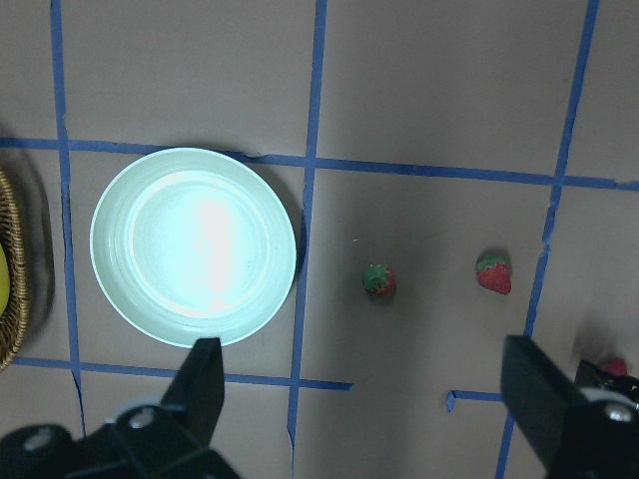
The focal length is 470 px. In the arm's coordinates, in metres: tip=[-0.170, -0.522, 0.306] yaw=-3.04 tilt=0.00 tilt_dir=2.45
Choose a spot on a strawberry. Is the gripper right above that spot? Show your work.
Strawberry: at (493, 274)
Spot straight below the gripper: (345, 212)
Offset right in the image ~ 0.138 m
Offset up in the image ~ -0.056 m
Image right, in the arm's axes = (cos(yaw), sin(yaw)) = (cos(-3.04), sin(-3.04)) = (-0.995, -0.101)
Image up, in the arm's axes = (-sin(yaw), cos(yaw)) = (0.101, -0.995)
Move = offset right * image right + offset up * image up = 0.138 * (-0.995, -0.101) + (-0.056) * (0.101, -0.995) = (-0.143, 0.042) m
Target = tip + move = (-0.170, -0.522) + (-0.143, 0.042) = (-0.313, -0.480) m
Length of the move = sqrt((-0.143)**2 + 0.042**2) = 0.149 m
Lined up (within 0.02 m)? 0.149 >= 0.02, so no
